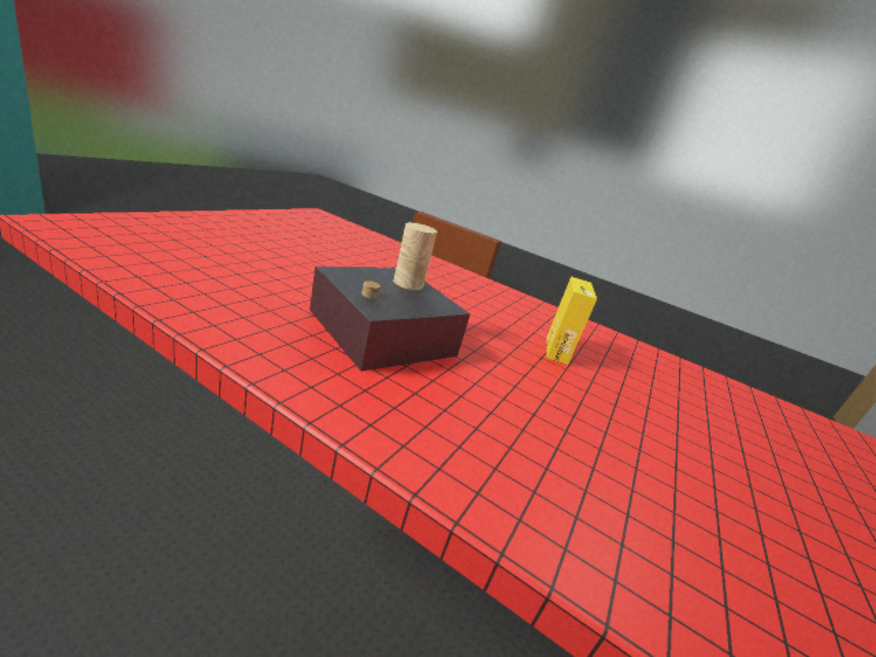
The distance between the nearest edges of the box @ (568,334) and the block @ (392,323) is 122 mm.
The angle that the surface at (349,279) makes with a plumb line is 90 deg.
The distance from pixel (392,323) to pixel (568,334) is 225 mm.
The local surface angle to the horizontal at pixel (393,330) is 90 deg.
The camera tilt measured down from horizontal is 24 deg.
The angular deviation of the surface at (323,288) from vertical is 1 deg.
